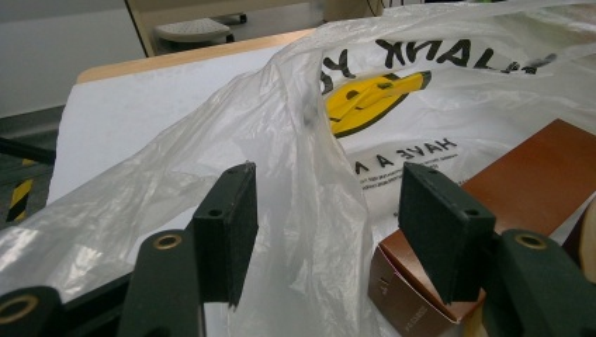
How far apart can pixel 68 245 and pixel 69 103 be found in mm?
206

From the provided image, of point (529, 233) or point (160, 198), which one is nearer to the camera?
point (529, 233)

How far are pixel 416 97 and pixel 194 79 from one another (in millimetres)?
264

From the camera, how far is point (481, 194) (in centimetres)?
17.5

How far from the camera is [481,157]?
0.880 ft

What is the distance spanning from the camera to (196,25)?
1732mm

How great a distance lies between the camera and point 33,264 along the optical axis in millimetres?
201

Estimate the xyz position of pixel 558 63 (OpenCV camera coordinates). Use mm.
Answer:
(169, -67, 195)

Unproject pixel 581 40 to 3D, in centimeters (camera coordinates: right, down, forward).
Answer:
(17.2, -7.7, 18.4)

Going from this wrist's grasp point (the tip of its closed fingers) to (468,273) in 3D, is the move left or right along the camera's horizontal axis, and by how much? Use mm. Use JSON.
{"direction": "right", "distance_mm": 31}

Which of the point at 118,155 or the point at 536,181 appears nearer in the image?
the point at 536,181

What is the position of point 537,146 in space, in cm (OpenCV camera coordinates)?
(16.1, -1.4, 20.2)

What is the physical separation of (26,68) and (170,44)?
2.605 ft

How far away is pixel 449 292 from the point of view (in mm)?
76

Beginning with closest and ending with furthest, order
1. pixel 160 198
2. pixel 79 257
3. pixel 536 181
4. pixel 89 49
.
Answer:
pixel 536 181 < pixel 79 257 < pixel 160 198 < pixel 89 49

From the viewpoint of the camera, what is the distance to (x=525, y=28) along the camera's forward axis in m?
0.196

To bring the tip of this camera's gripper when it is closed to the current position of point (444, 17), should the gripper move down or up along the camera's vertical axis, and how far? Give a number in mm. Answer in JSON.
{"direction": "up", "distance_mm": 108}

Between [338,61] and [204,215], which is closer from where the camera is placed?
[204,215]

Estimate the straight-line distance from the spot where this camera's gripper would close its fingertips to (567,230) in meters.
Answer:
0.144

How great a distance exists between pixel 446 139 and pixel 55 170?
0.357 metres

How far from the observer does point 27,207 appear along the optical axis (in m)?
1.003

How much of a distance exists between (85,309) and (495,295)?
0.084 m

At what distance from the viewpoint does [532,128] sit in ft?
0.786

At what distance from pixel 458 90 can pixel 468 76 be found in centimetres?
1.4

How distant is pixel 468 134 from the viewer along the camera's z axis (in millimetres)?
271

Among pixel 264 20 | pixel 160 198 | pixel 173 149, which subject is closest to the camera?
pixel 160 198

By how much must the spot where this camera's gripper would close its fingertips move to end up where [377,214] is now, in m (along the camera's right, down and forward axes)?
(0.050, 0.029, 0.119)
